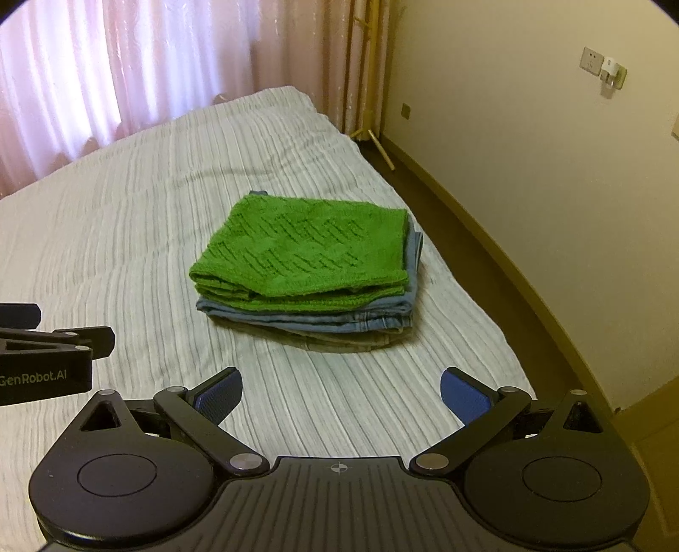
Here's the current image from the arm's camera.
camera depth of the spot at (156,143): 81.4 cm
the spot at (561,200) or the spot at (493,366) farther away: the spot at (561,200)
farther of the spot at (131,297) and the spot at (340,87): the spot at (340,87)
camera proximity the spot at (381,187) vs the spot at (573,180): the spot at (381,187)
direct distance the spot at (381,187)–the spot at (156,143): 74.3 cm
